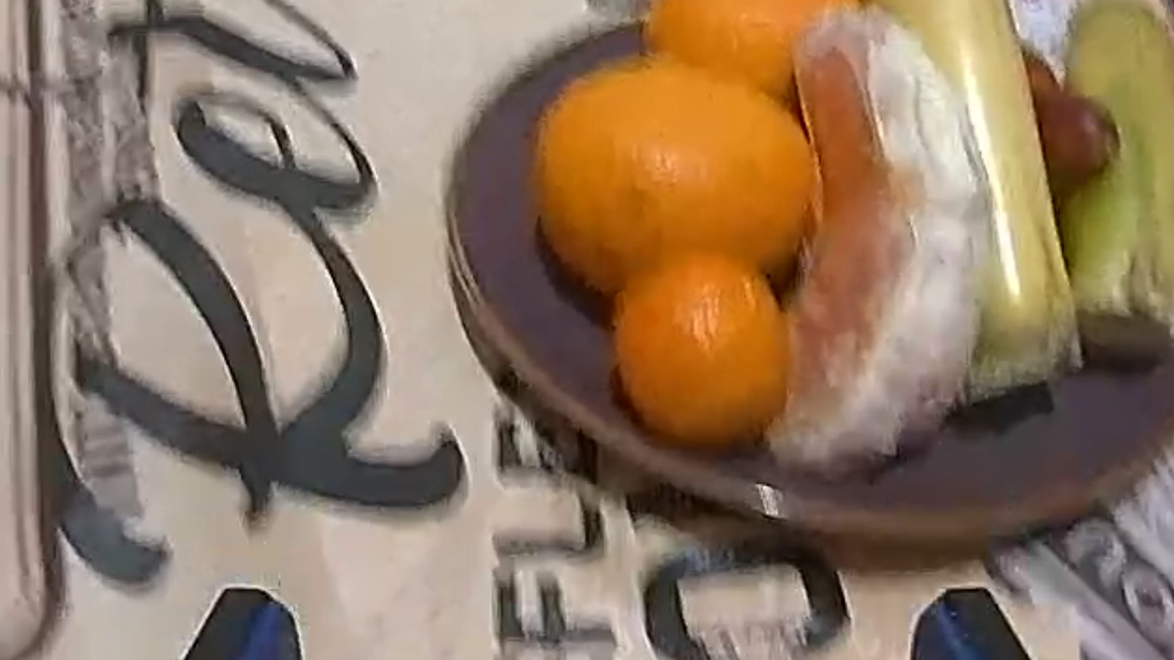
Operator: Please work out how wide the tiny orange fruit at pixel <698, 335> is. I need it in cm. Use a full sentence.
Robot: A gripper closing on the tiny orange fruit at pixel <698, 335> needs an opening of about 3.3 centimetres.
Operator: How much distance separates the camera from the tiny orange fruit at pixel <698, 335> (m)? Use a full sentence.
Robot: Seen from the camera, the tiny orange fruit at pixel <698, 335> lies at a depth of 0.213 metres.
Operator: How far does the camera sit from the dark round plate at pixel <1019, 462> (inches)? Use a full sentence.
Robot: Looking through the camera, the dark round plate at pixel <1019, 462> is about 9.2 inches away.
